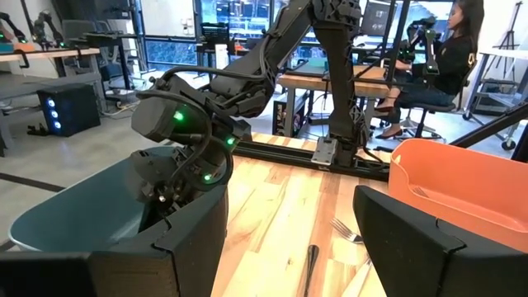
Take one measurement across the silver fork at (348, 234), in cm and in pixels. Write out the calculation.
Real size ~ 6.4 cm
Opposite edges: (331, 221), (359, 243)
Apparent size = sqrt((359 - 331)**2 + (243 - 221)**2) = 36 px
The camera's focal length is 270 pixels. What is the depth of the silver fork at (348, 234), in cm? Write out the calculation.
Depth = focal length * real size / apparent size = 270 * 6.4 / 36 = 48.0 cm
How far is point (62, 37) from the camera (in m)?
2.960
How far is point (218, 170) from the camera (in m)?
0.355
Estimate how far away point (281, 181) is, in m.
0.631
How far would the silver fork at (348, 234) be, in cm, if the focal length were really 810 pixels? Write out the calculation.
Depth = focal length * real size / apparent size = 810 * 6.4 / 36 = 144.0 cm
